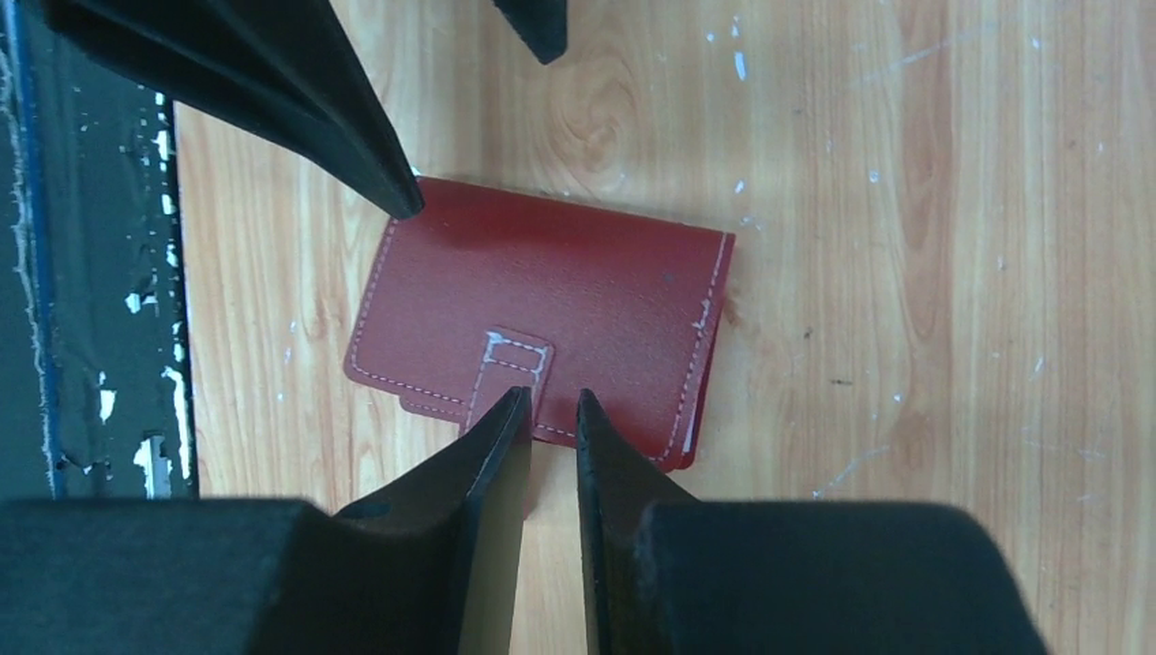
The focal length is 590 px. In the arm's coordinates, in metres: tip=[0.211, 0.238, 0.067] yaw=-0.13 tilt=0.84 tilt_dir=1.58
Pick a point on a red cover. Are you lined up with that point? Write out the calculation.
Red cover: pixel (551, 296)
Where the gripper would land if it went straight down: (561, 391)
Error right in the image ~ -0.004 m
Error up in the image ~ 0.027 m
Image right, in the arm's axes = (cos(yaw), sin(yaw)) = (cos(-0.13), sin(-0.13)) = (0.992, -0.130)
Image up, in the arm's axes = (-sin(yaw), cos(yaw)) = (0.130, 0.992)
Move = error right * image right + error up * image up = -0.004 * (0.992, -0.130) + 0.027 * (0.130, 0.992) = (0.000, 0.027) m
Target = tip + move = (0.211, 0.238) + (0.000, 0.027) = (0.211, 0.265) m
Distance to move = sqrt(0.000**2 + 0.027**2) = 0.027 m
Lined up (within 0.02 m)? 0.027 >= 0.02, so no
